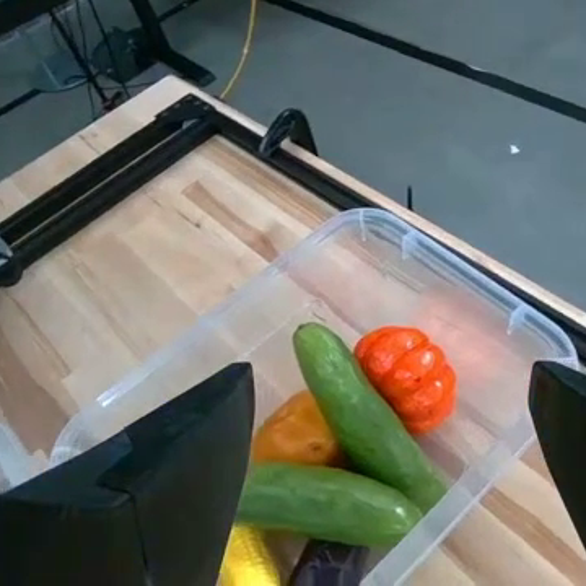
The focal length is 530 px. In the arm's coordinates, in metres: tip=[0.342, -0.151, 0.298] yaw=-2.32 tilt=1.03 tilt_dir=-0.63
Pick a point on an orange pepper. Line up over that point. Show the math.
Orange pepper: at (404, 365)
Spot straight below the gripper: (441, 552)
Error right in the picture ≈ -0.018 m
Error up in the picture ≈ 0.135 m
Picture right, in the arm's axes = (cos(yaw), sin(yaw)) = (cos(-2.32), sin(-2.32)) = (-0.681, -0.732)
Picture up, in the arm's axes = (-sin(yaw), cos(yaw)) = (0.732, -0.681)
Move = error right * picture right + error up * picture up = -0.018 * (-0.681, -0.732) + 0.135 * (0.732, -0.681) = (0.111, -0.079) m
Goal = tip + move = (0.342, -0.151) + (0.111, -0.079) = (0.453, -0.230) m
Distance to move = sqrt(0.111^2 + (-0.079)^2) = 0.136 m
Already lined up (within 0.02 m)? 0.136 >= 0.02, so no
